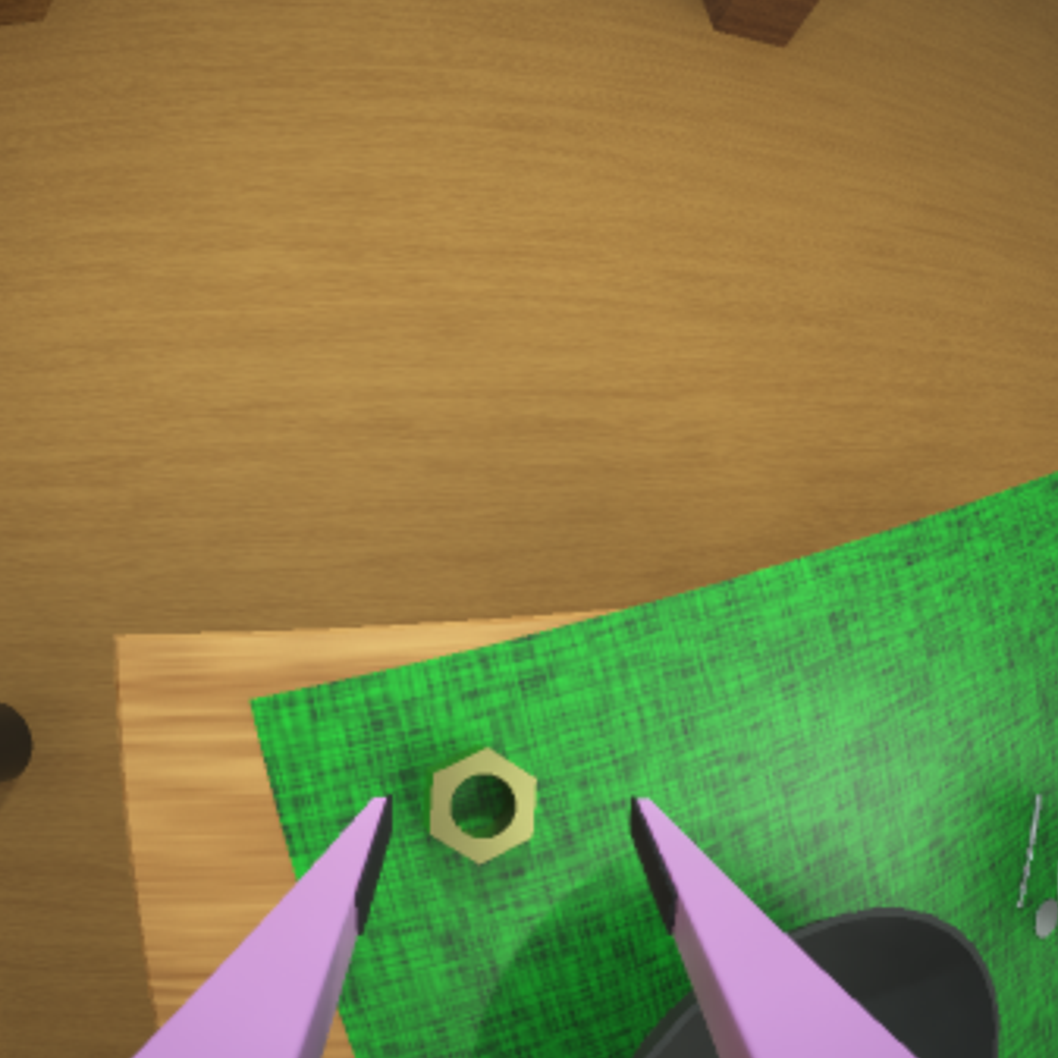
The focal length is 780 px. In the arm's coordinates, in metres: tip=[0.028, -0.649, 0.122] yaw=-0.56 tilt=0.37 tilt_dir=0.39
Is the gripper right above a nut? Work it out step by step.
Nut: at (500, 827)
Going straight down, the gripper lands at: (424, 763)
Offset right in the picture: about 0.022 m
Offset up in the picture: about -0.019 m
Picture right, in the arm's axes = (cos(yaw), sin(yaw)) = (cos(-0.56), sin(-0.56)) = (0.847, -0.531)
Picture up, in the arm's axes = (-sin(yaw), cos(yaw)) = (0.531, 0.847)
Move = offset right * picture right + offset up * picture up = 0.022 * (0.847, -0.531) + (-0.019) * (0.531, 0.847) = (0.009, -0.028) m
New position = tip + move = (0.028, -0.649) + (0.009, -0.028) = (0.037, -0.677) m
Length of the move = sqrt(0.009^2 + (-0.028)^2) = 0.029 m
Lined up (within 0.02 m)? 0.029 >= 0.02, so no
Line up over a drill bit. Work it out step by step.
Drill bit: at (1031, 846)
Going straight down, the gripper lands at: (424, 763)
Offset right in the picture: about 0.281 m
Offset up in the picture: about -0.064 m
Picture right, in the arm's axes = (cos(yaw), sin(yaw)) = (cos(-0.56), sin(-0.56)) = (0.847, -0.531)
Picture up, in the arm's axes = (-sin(yaw), cos(yaw)) = (0.531, 0.847)
Move = offset right * picture right + offset up * picture up = 0.281 * (0.847, -0.531) + (-0.064) * (0.531, 0.847) = (0.204, -0.203) m
New position = tip + move = (0.028, -0.649) + (0.204, -0.203) = (0.232, -0.852) m
Length of the move = sqrt(0.204^2 + (-0.203)^2) = 0.288 m
Lined up to begin with (within 0.02 m)? 0.288 >= 0.02, so no
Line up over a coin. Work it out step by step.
Coin: at (1047, 918)
Going straight down, the gripper lands at: (424, 763)
Offset right in the picture: about 0.299 m
Offset up in the picture: about -0.105 m
Picture right, in the arm's axes = (cos(yaw), sin(yaw)) = (cos(-0.56), sin(-0.56)) = (0.847, -0.531)
Picture up, in the arm's axes = (-sin(yaw), cos(yaw)) = (0.531, 0.847)
Move = offset right * picture right + offset up * picture up = 0.299 * (0.847, -0.531) + (-0.105) * (0.531, 0.847) = (0.197, -0.248) m
New position = tip + move = (0.028, -0.649) + (0.197, -0.248) = (0.225, -0.897) m
Length of the move = sqrt(0.197^2 + (-0.248)^2) = 0.317 m
Lined up to begin with (within 0.02 m)? 0.317 >= 0.02, so no
